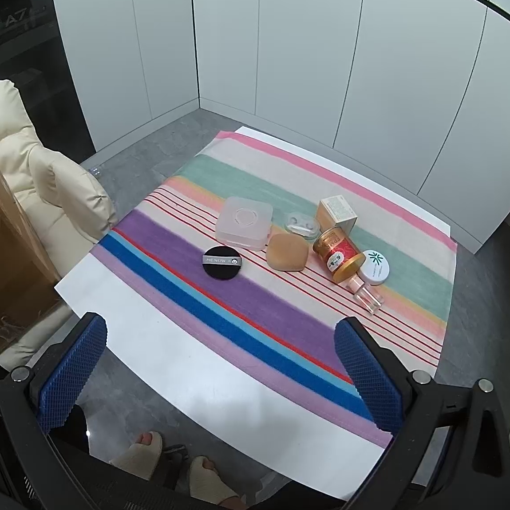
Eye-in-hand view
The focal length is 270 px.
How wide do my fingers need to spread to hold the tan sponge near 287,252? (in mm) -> Probably around 63 mm.
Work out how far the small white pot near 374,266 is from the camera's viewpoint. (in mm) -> Roughly 366 mm from the viewpoint.
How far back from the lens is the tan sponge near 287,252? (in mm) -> Its depth is about 388 mm.
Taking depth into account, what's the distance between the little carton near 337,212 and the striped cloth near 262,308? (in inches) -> It's about 7.2 in.
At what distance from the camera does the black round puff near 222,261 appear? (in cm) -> Looks like 38.2 cm.
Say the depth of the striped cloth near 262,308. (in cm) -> It's 35.4 cm away.
